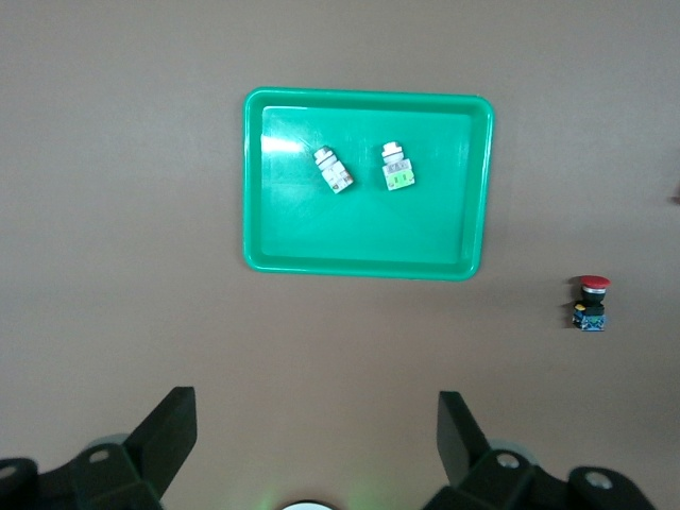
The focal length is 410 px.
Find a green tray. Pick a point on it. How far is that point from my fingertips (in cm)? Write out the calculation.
Where the fingertips would meet: at (317, 415), depth ≈ 16.4 cm
Green tray: at (419, 231), depth ≈ 60.4 cm
Forward = object depth - fingertip depth = 60.4 - 16.4 = 44.0 cm
Right of the fingertips ≈ 12.1 cm
Down from the fingertips ≈ -10.4 cm
Distance = sqrt(forward^2 + right^2 + down^2) = sqrt(44.0^2 + 12.1^2 + (-10.4)^2) = 46.8 cm
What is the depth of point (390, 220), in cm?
60.2
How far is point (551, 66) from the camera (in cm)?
55.8
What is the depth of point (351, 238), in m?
0.61
